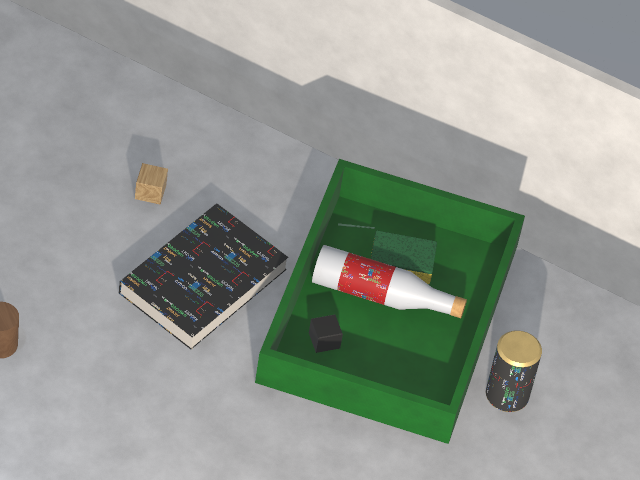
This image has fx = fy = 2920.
The camera is separated from the can at (513,371) by 4.26 metres.
The distance between the lens and the cube at (325,333) is 4.34 metres.
From where the picture was taken, the surface at (169,324) is about 4.35 metres away.
The surface at (283,307) has a depth from the camera of 4.32 metres.
Between the bottle at (381,283) and the can at (513,371), the distance is 0.27 metres.
The book at (203,276) is at a depth of 4.40 metres.
The estimated depth of the bottle at (381,283) from the camera is 4.39 metres.
The camera's distance to the surface at (443,219) comes out to 4.53 metres.
